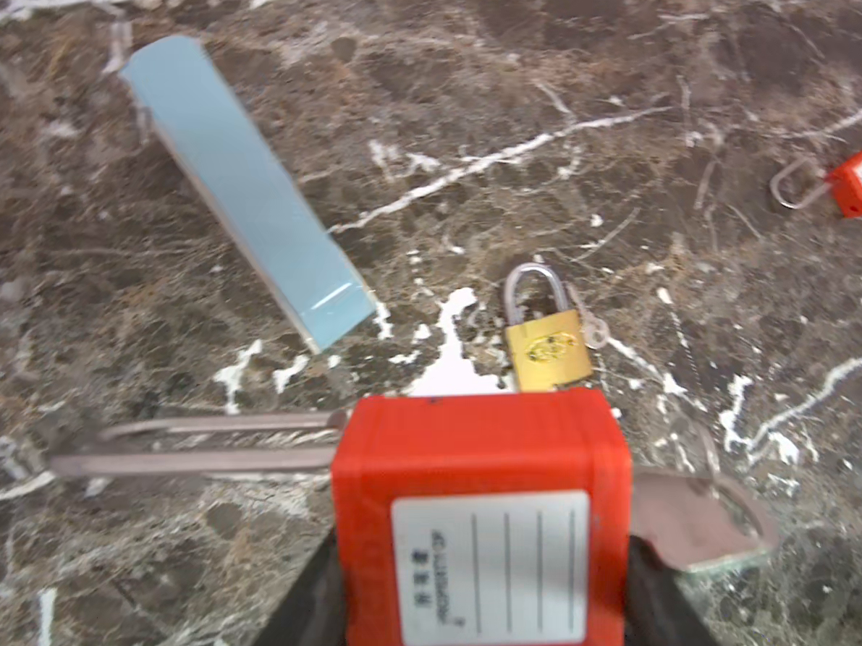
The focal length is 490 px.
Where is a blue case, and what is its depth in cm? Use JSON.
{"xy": [249, 195], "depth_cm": 22.1}
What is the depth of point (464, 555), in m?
0.074
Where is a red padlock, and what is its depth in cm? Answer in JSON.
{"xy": [480, 535], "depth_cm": 7.4}
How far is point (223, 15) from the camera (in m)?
0.292
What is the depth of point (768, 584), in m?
0.319
